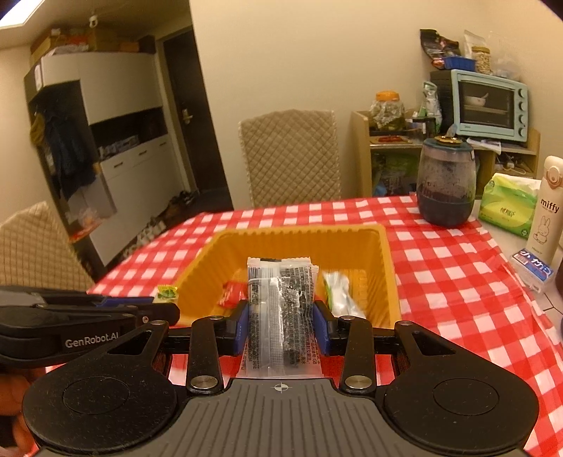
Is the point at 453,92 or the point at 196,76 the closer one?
the point at 453,92

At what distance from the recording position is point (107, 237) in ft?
6.325

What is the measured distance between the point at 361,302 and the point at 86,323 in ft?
1.045

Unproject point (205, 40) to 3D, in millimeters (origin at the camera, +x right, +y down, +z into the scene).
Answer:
(-412, -1101, 1074)

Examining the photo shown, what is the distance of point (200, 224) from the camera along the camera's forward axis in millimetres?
648

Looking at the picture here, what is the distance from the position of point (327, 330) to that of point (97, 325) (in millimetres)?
105

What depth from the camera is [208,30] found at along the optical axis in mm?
1040

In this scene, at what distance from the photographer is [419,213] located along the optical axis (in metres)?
0.507

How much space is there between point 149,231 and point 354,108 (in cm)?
211.7

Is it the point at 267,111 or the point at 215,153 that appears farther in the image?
the point at 215,153

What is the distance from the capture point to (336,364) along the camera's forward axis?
23.8 centimetres

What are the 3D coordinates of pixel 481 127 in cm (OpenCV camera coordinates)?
(88.2, -51.0, 82.3)

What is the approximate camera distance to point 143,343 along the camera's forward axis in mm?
78

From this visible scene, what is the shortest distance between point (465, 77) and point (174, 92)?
10.113 feet

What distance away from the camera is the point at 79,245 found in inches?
68.89

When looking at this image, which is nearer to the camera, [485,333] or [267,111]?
[485,333]

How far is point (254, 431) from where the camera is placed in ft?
0.137

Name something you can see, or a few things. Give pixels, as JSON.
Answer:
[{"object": "clear dark-printed snack packet", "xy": [280, 309]}]
